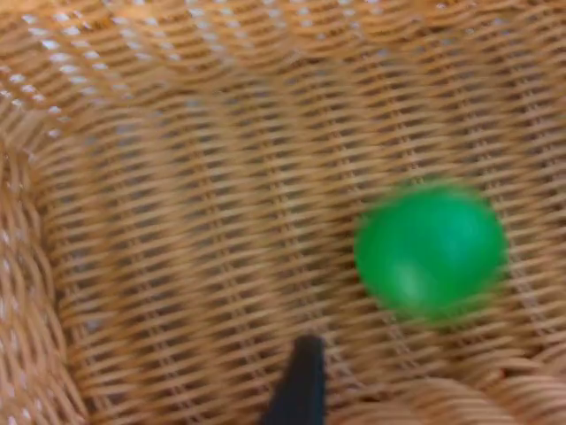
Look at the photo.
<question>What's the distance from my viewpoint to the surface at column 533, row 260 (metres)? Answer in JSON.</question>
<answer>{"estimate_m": 0.194}</answer>
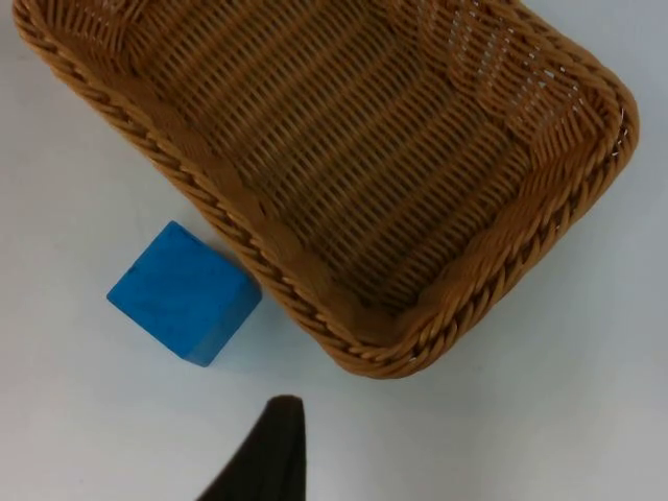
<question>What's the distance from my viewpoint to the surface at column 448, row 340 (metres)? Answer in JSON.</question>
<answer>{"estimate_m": 0.279}</answer>
